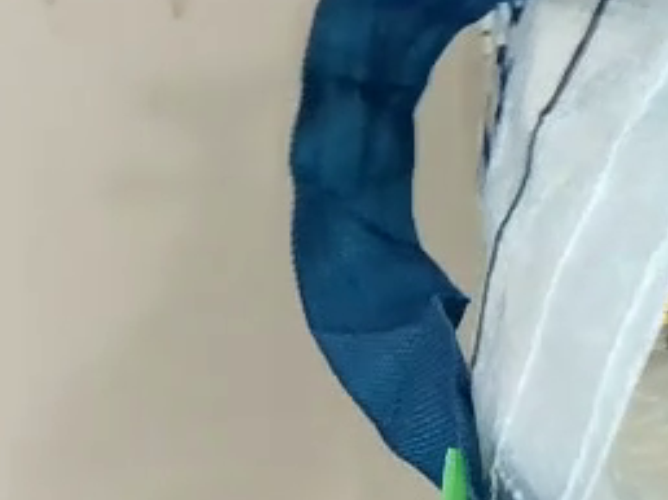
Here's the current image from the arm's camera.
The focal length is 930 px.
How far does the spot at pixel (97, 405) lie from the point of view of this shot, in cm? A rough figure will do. 42 centimeters
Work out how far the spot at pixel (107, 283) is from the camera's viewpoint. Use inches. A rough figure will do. 16 inches
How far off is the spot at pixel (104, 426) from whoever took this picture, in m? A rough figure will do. 0.42 meters
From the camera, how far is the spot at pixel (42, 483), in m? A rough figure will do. 0.42 meters
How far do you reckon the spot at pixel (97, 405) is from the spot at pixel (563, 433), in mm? 341 millimeters
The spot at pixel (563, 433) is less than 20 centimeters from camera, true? yes
